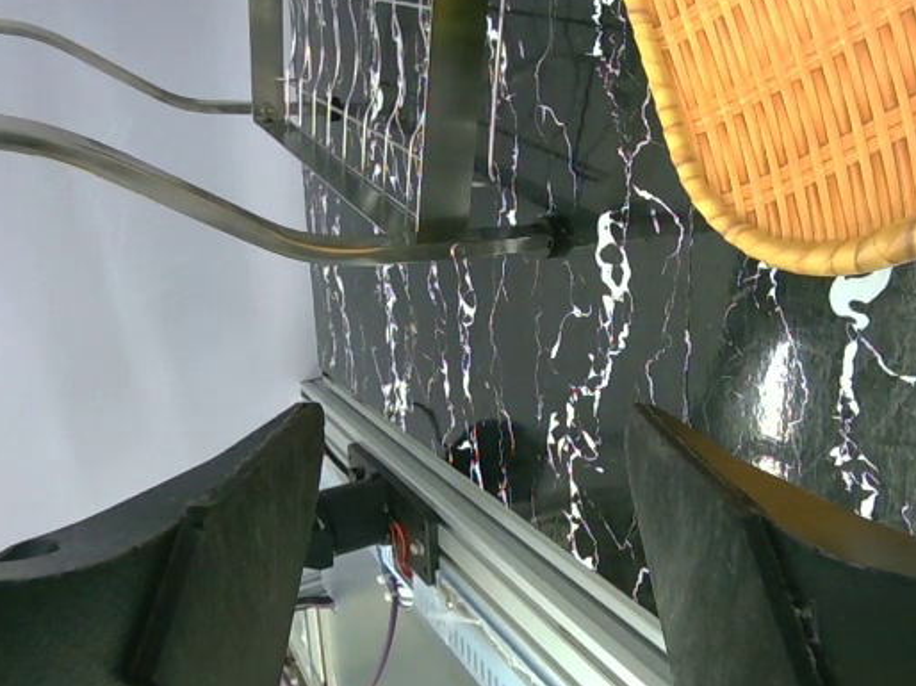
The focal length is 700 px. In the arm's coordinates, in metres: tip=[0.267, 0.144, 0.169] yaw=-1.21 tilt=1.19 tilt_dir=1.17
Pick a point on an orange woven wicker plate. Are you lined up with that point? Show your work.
Orange woven wicker plate: pixel (840, 41)
Going straight down, the gripper lands at: (903, 337)
Offset right in the image ~ -0.003 m
Offset up in the image ~ 0.088 m
Image right, in the arm's axes = (cos(yaw), sin(yaw)) = (cos(-1.21), sin(-1.21)) = (0.353, -0.936)
Image up, in the arm's axes = (-sin(yaw), cos(yaw)) = (0.936, 0.353)
Move = offset right * image right + offset up * image up = -0.003 * (0.353, -0.936) + 0.088 * (0.936, 0.353) = (0.081, 0.034) m
Goal = tip + move = (0.267, 0.144) + (0.081, 0.034) = (0.348, 0.178) m
Length of the move = sqrt(0.081**2 + 0.034**2) = 0.088 m
Lined up (within 0.02 m)? 0.088 >= 0.02, so no
